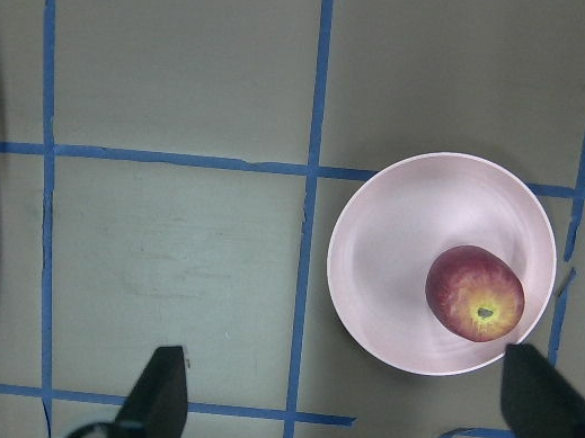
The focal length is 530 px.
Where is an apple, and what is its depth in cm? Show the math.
Pixel: (473, 292)
Edges: (437, 257), (510, 330)
Size in the image = √((510 - 437)² + (330 - 257)²) = 103 px
Actual size ≈ 8.2 cm
Distance from the camera = focal length · actual size / size in the image = 530 · 8.2 / 103 = 42.2 cm
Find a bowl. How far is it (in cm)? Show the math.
Pixel: (436, 202)
Edges: (327, 263), (556, 263)
Size in the image = 556 - 327 = 229 px
Actual size ≈ 19.7 cm
Distance from the camera = focal length · actual size / size in the image = 530 · 19.7 / 229 = 45.6 cm
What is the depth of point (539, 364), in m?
0.129
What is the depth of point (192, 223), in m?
0.480
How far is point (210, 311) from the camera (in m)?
0.493
